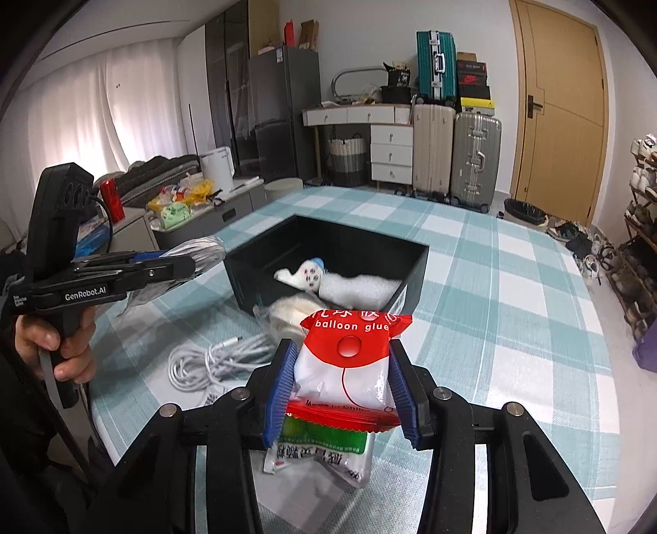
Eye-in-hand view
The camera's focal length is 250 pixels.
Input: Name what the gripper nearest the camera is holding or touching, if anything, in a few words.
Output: A red and white packet
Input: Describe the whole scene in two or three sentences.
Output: A gripper in the foreground holds a small packet over a round table with a checked cloth, where a black box with soft toys and a bundle of white cable also sit. A hand on the left holds a second gripper device. Behind the table are suitcases, a white desk with drawers, a dark fridge, a wooden door and shelves of shoes.
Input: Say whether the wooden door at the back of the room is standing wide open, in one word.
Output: No
Input: Estimate depth: the spot at (350, 364).
Output: 4.2 in
Input: Let me know the depth of point (256, 286).
Output: 8.7 in
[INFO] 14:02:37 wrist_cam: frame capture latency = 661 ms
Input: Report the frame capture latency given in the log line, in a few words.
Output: 661 ms
